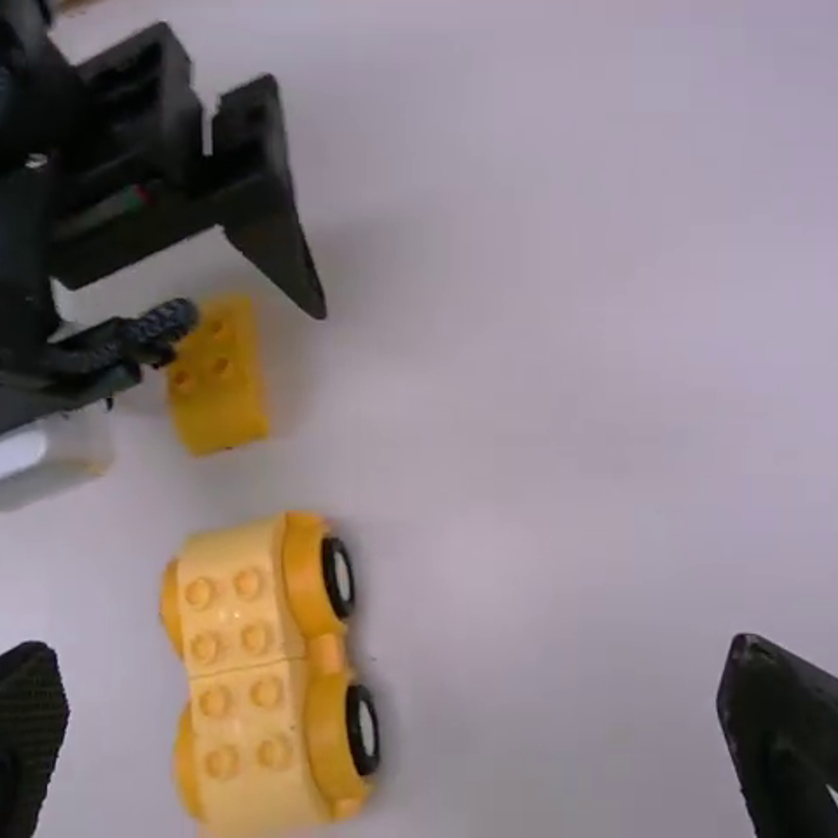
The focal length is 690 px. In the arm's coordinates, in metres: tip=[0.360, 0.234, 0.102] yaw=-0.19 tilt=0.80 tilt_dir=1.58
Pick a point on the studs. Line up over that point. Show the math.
Studs: pixel (222, 763)
Where the gripper would land: (477, 668)
Gap right in the image ≈ -0.071 m
Gap up in the image ≈ -0.025 m
Image right, in the arm's axes = (cos(yaw), sin(yaw)) = (cos(-0.19), sin(-0.19)) = (0.982, -0.189)
Image up, in the arm's axes = (-sin(yaw), cos(yaw)) = (0.189, 0.982)
Move = gap right * image right + gap up * image up = -0.071 * (0.982, -0.189) + (-0.025) * (0.189, 0.982) = (-0.074, -0.011) m
Target = tip + move = (0.360, 0.234) + (-0.074, -0.011) = (0.286, 0.223) m
Length of the move = sqrt((-0.074)^2 + (-0.011)^2) = 0.075 m
Lined up already (within 0.02 m)? 0.075 >= 0.02, so no
